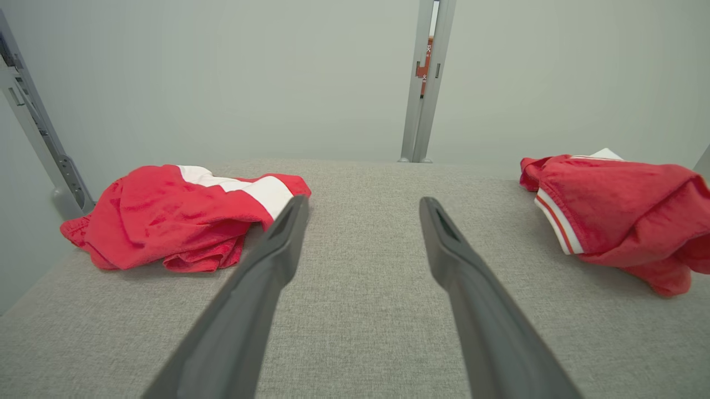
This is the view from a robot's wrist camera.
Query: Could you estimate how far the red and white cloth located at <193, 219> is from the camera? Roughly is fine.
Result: Around 25 cm
